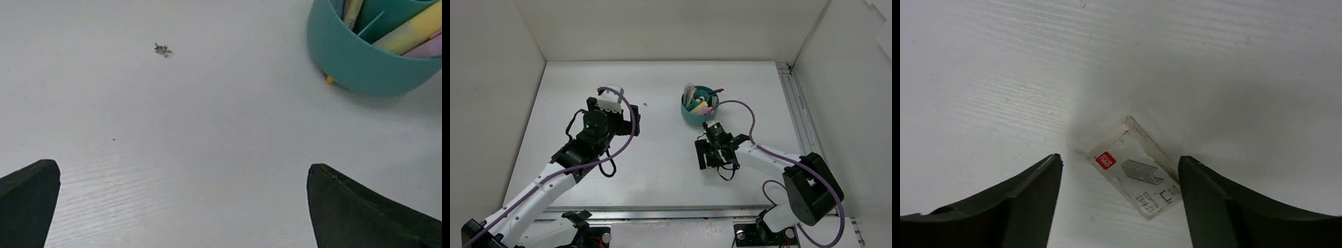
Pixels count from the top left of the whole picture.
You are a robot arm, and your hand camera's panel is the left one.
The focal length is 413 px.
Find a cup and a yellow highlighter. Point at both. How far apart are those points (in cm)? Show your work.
Cup: pixel (369, 58), depth ≈ 37.1 cm
Yellow highlighter: pixel (423, 25), depth ≈ 35.5 cm
Gap across the image ≈ 4.8 cm
Depth gap = 37.1 - 35.5 = 1.6 cm
Straight-line distance = √(gap across the image² + depth gap²) = √(4.8² + 1.6²) = 5.1 cm
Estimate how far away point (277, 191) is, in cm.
39.6
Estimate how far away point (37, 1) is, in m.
0.481
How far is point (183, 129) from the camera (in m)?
0.420
